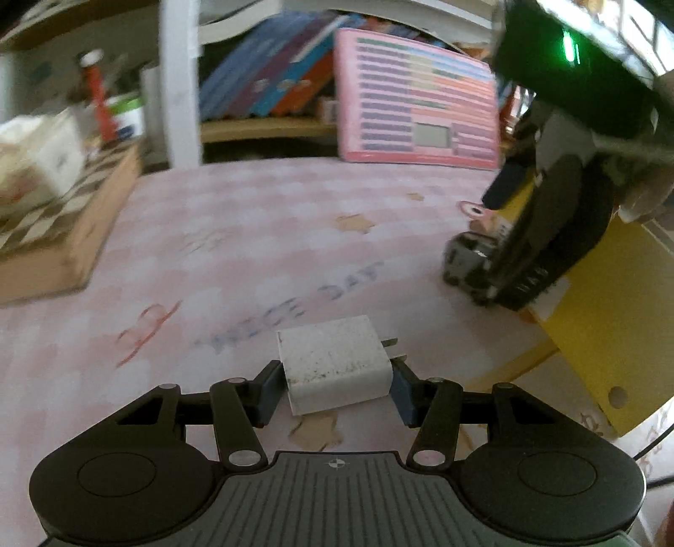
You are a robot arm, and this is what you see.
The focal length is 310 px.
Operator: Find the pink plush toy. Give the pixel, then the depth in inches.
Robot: I can't spot any pink plush toy.
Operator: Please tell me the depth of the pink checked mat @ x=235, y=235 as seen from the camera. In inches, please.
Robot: Depth: 10.3 inches.
